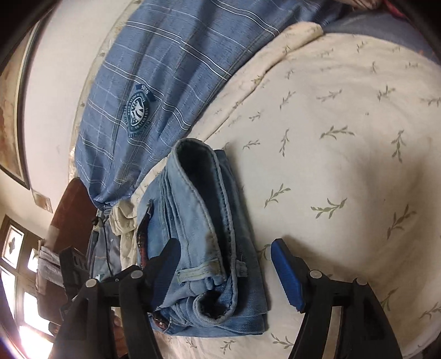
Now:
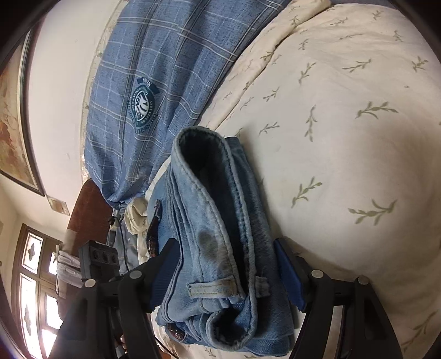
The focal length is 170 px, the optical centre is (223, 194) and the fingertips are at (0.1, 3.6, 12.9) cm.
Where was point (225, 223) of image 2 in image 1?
[212, 219]
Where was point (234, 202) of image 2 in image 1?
[219, 203]
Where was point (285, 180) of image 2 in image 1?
[260, 186]
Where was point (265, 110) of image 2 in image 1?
[249, 128]
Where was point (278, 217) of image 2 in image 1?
[253, 215]
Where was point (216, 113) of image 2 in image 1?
[206, 126]
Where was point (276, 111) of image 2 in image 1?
[259, 130]
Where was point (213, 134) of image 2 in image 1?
[205, 146]
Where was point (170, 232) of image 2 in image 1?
[160, 228]
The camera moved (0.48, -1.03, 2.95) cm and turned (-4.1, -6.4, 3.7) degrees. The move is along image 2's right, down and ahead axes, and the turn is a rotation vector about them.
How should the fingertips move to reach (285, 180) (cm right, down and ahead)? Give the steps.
Match in image 1: (260, 186)
Lens distortion: too large to triangulate
Estimated depth ~ 12.1 cm
Right of the camera ~ 4.7 cm
Down from the camera ~ -1.1 cm
Offset = (right, down, depth) - fingertips = (4.7, -1.1, 12.1) - (0.1, 3.6, 12.9) = (4.6, -4.7, -0.8) cm
Would the fingertips close on that exact spot? no
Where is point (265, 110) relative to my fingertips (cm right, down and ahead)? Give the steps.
Match in image 1: (249, 128)
Lens distortion: too large to triangulate
Estimated depth ~ 16.2 cm
Right of the camera ~ 4.4 cm
Down from the camera ~ -9.1 cm
Offset = (right, down, depth) - fingertips = (4.4, -9.1, 16.2) - (0.1, 3.6, 12.9) = (4.3, -12.7, 3.3) cm
Would the fingertips close on that exact spot? no
